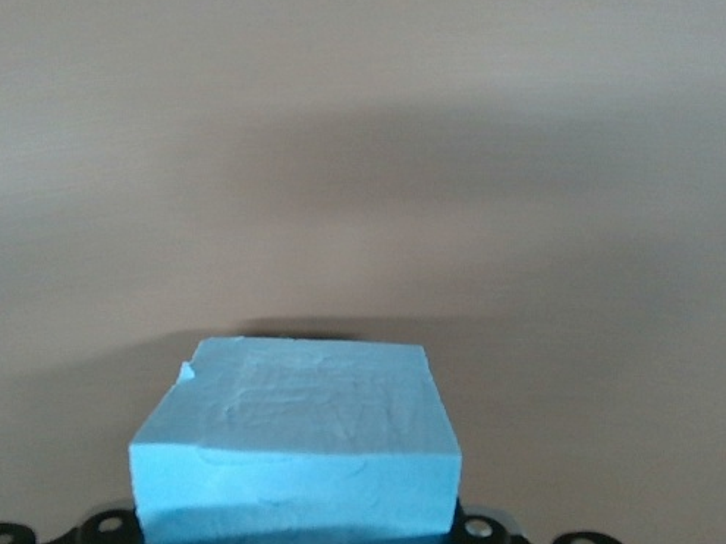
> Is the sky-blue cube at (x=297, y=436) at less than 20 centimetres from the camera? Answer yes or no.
yes
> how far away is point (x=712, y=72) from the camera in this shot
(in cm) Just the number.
17.9
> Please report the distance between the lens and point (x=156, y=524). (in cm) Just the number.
10.1
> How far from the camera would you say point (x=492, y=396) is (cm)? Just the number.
18.9
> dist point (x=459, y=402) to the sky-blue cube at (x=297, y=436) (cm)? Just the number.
9.5
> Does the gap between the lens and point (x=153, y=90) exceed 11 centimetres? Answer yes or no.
yes
